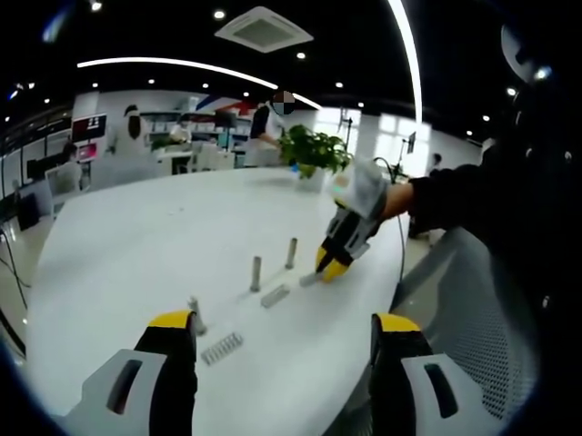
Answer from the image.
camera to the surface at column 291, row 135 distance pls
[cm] 93.1 cm
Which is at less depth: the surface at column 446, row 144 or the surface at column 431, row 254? the surface at column 431, row 254
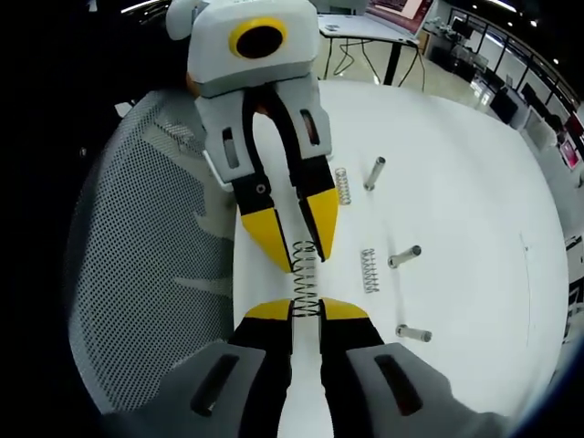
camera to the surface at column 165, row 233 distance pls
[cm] 18.0 cm
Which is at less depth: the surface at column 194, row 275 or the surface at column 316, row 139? the surface at column 316, row 139
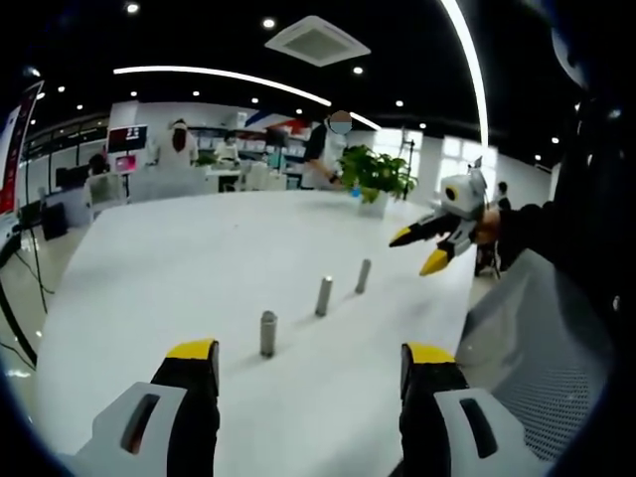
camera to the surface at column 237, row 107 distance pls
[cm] 398.2 cm
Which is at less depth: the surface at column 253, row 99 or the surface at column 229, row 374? the surface at column 229, row 374
